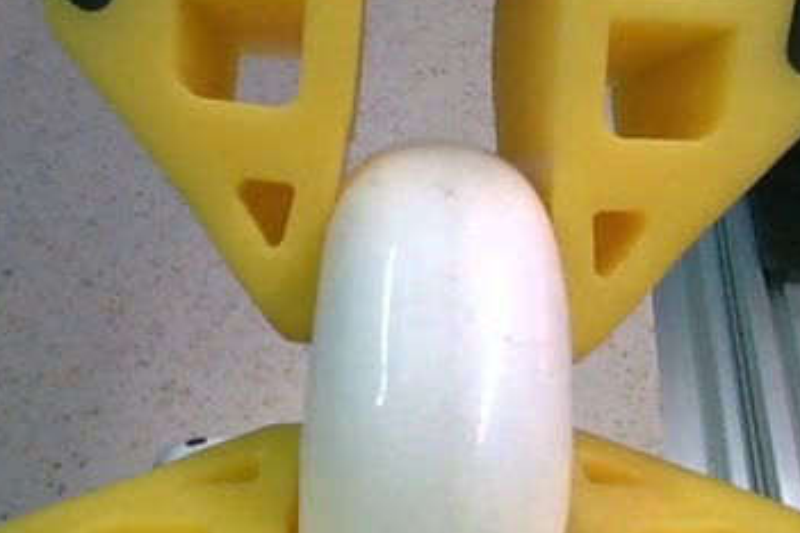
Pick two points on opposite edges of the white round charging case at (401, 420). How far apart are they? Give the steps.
Actual size ≈ 1.9 cm
Endpoints: (304, 420), (570, 420)
Size in pixels = 570 - 304 = 266 px
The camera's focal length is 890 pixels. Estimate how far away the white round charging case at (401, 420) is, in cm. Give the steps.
Distance from the camera = focal length · actual size / size in pixels = 890 · 1.9 / 266 = 6.4 cm
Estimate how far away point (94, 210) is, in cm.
42.4
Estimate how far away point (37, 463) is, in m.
0.339
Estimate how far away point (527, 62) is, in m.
0.085
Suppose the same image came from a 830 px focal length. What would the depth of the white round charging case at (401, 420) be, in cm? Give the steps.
Distance from the camera = focal length · actual size / size in pixels = 830 · 1.9 / 266 = 5.9 cm
